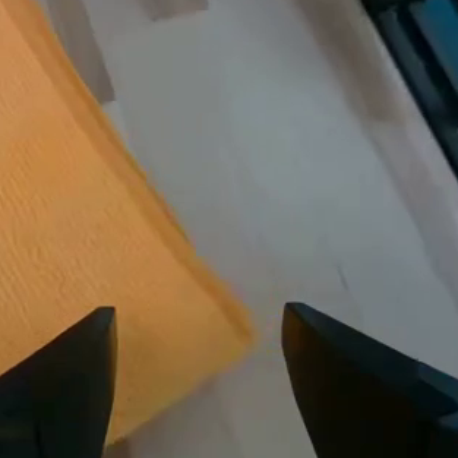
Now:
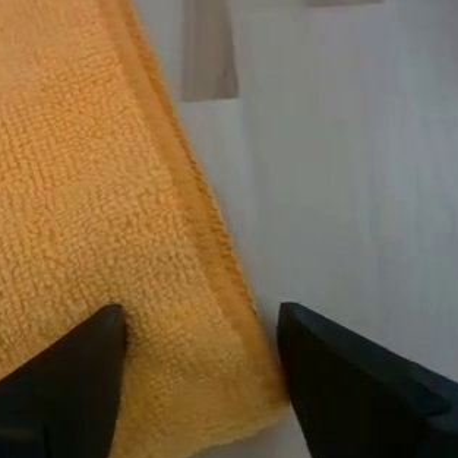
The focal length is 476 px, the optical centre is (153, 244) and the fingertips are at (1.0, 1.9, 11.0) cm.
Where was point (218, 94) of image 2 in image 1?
[102, 97]
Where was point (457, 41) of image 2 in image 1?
[267, 30]
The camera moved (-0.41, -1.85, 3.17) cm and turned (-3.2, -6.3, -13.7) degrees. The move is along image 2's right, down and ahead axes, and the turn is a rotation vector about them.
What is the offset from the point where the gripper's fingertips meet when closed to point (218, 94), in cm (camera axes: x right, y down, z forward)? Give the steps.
Same point in image 1: (102, 97)
Lens distortion: small
Without the rotation = (102, 97) rotated by (3.2, 6.3, 13.7) degrees = (194, 66)
Parallax in y = 66 - 94 = -28 px
Pixels from centre = 66 - 244 = -178 px
Depth = (focal length * move down - pixels from centre * move ahead) / parallax = (476 * (-1.85) - (-178) * 3.17) / (-28) = (-880.6 - (-564.26)) / (-28) = -316.34 / (-28) = 11.3 cm
Right of the camera = (x - centre x) * depth / focal length = (218 - 153) * 11.3 / 476 = 1.5 cm
Down from the camera = (y - centre y) * depth / focal length = (94 - 244) * 11.3 / 476 = -3.6 cm
Offset = (right, down, depth) - fingertips = (1.5, -3.6, 11.3) - (1.0, 1.9, 11.0) = (0.5, -5.5, 0.3) cm
If I closed now, would that point be between the fingertips? no
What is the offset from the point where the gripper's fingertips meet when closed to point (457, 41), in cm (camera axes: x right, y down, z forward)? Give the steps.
Same point in image 1: (267, 30)
Lens distortion: small
Without the rotation = (267, 30) rotated by (3.2, 6.3, 13.7) degrees = (382, 30)
Parallax in x = 382 - 457 = -75 px
Pixels from centre = 382 - 153 = 229 px
Depth = (focal length * move right - pixels from centre * move ahead) / parallax = (476 * (-0.41) - 229 * 3.17) / (-75) = (-195.16 - 725.93) / (-75) = -921.09 / (-75) = 12.3 cm
Right of the camera ≈ 8.0 cm
Down from the camera ≈ -5.3 cm
Offset = (right, down, depth) - fingertips = (8.0, -5.3, 12.3) - (1.0, 1.9, 11.0) = (7.0, -7.2, 1.3) cm
If I closed now, would that point be between the fingertips? no
